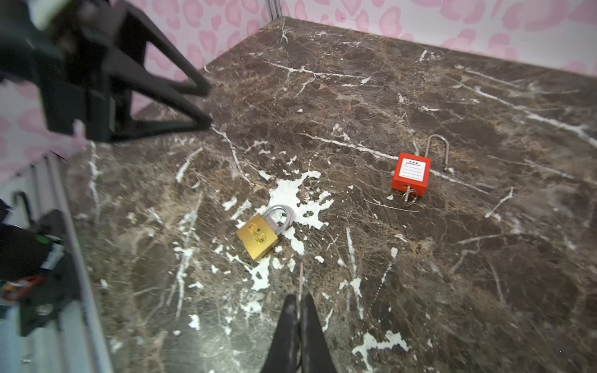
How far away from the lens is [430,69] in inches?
15.57

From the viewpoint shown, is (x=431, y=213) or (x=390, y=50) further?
(x=390, y=50)

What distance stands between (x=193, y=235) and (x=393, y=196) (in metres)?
0.284

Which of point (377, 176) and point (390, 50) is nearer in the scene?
point (377, 176)

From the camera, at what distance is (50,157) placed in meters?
0.489

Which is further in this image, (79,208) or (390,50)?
(390,50)

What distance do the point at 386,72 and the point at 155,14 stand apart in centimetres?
57.2

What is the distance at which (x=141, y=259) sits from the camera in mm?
301

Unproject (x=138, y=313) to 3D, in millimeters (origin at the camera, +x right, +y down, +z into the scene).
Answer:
(-199, 148, 261)

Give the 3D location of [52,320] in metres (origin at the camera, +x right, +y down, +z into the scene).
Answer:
(-0.324, 0.164, 0.275)

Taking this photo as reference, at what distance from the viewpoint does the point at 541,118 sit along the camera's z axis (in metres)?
0.295

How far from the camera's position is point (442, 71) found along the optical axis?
385 millimetres

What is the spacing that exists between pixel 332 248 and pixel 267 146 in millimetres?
204

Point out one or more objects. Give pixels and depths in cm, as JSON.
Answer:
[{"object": "brass padlock", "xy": [258, 237], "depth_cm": 26.4}, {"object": "red padlock", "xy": [412, 172], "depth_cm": 26.6}, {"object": "thin metal key", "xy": [301, 279], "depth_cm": 24.3}]

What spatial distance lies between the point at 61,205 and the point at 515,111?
0.787m

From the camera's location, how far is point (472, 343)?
18.8 centimetres

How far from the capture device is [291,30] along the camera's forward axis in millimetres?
597

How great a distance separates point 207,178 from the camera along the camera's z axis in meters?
0.359
